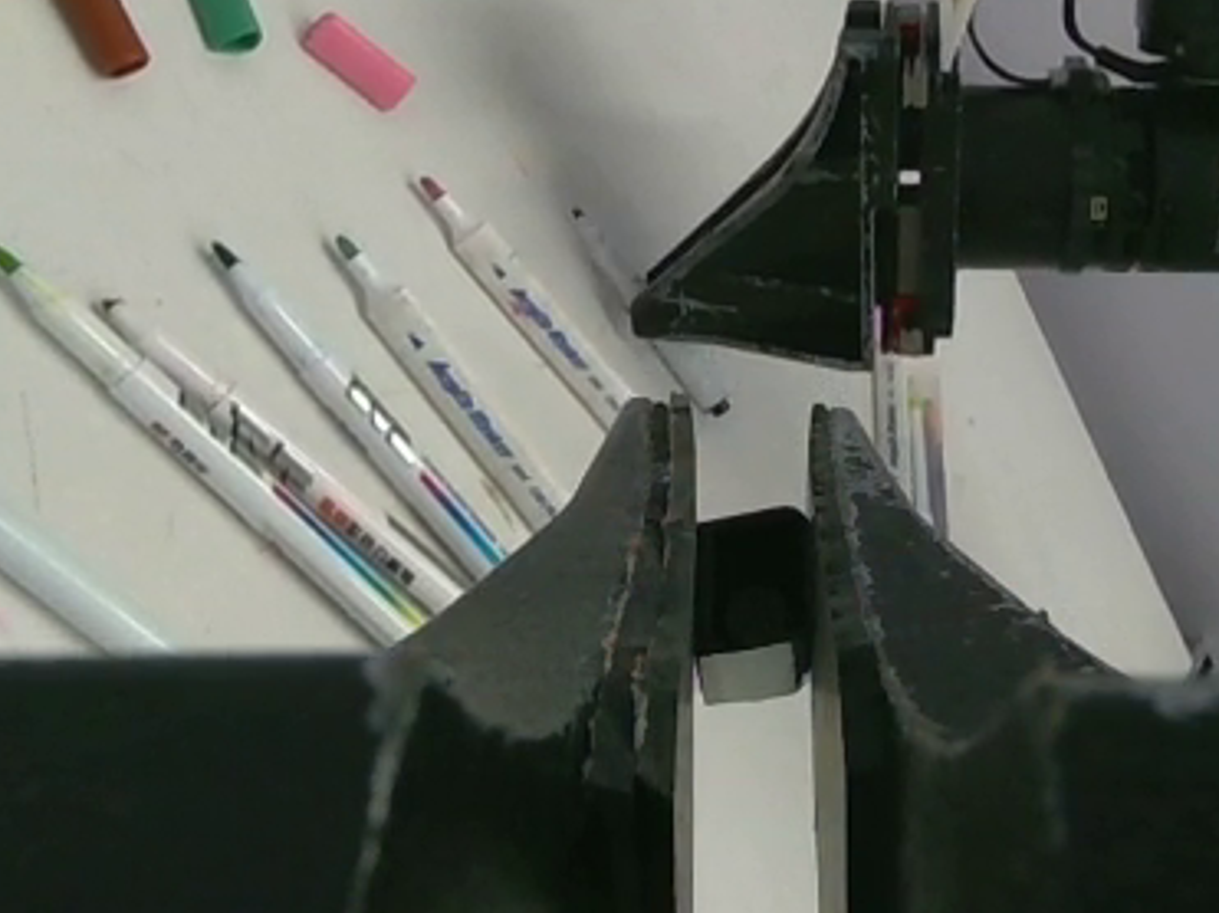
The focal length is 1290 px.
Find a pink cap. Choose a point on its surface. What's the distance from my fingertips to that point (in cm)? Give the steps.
Where the fingertips would meet: pixel (764, 435), depth ≈ 14.9 cm
Pink cap: pixel (336, 44), depth ≈ 35.6 cm
Forward = object depth - fingertip depth = 35.6 - 14.9 = 20.7 cm
Right of the fingertips ≈ -11.8 cm
Down from the fingertips ≈ -8.3 cm
Total distance = sqrt(forward^2 + right^2 + down^2) = sqrt(20.7^2 + (-11.8)^2 + (-8.3)^2) = 25.2 cm
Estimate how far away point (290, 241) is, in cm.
32.2
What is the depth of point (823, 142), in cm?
37.0
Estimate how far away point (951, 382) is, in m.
0.626
